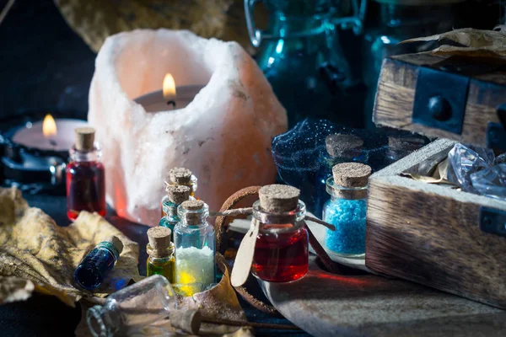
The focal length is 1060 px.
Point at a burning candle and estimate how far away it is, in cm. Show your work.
Pixel: (49, 134)
Edge pixels: (12, 138), (86, 125)
Size in pixels = √((86 - 12)² + (138 - 125)²) = 75 px
Real size ≈ 4.2 cm
Distance from the camera = focal length × real size / size in pixels = 1060 × 4.2 / 75 = 59.4 cm
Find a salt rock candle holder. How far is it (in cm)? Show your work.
Pixel: (185, 131)
Edge pixels: (89, 105), (283, 131)
Size in pixels = √((283 - 89)² + (131 - 105)²) = 196 px
Real size ≈ 9.3 cm
Distance from the camera = focal length × real size / size in pixels = 1060 × 9.3 / 196 = 50.3 cm
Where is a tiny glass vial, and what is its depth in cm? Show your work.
Pixel: (280, 235)
Edge pixels: (278, 184), (282, 281)
Size in pixels = √((282 - 278)² + (281 - 184)²) = 97 px
Real size ≈ 3.9 cm
Distance from the camera = focal length × real size / size in pixels = 1060 × 3.9 / 97 = 42.6 cm
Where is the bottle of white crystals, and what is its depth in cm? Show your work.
Pixel: (194, 247)
Edge pixels: (192, 294), (194, 200)
Size in pixels = √((194 - 192)² + (294 - 200)²) = 94 px
Real size ≈ 3.9 cm
Distance from the camera = focal length × real size / size in pixels = 1060 × 3.9 / 94 = 44.0 cm
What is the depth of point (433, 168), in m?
0.45
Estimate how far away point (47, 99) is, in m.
0.65
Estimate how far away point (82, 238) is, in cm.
49.8
